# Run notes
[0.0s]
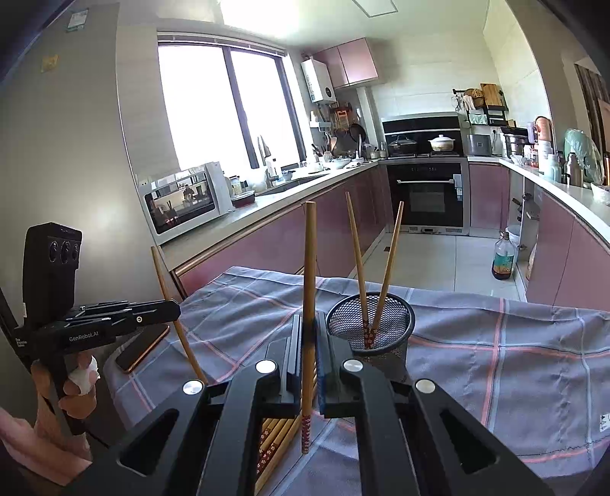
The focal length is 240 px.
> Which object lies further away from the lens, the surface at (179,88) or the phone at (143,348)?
The surface at (179,88)
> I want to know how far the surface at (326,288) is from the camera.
44.2 centimeters
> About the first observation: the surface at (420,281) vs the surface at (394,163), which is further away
The surface at (394,163)
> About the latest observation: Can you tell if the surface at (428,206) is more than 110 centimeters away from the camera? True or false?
True
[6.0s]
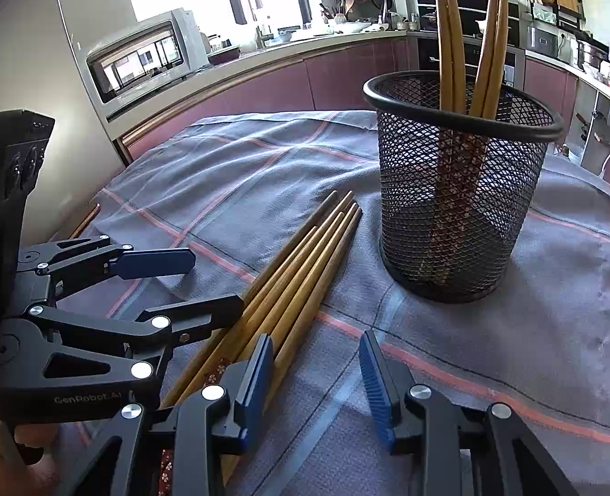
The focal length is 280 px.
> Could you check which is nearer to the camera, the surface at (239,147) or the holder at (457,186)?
The holder at (457,186)
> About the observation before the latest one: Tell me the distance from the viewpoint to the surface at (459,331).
26.5 centimeters
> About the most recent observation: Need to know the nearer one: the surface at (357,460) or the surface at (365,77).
The surface at (357,460)
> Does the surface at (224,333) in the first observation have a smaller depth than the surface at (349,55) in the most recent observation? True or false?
True
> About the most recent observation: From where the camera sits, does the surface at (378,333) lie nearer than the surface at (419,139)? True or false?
False
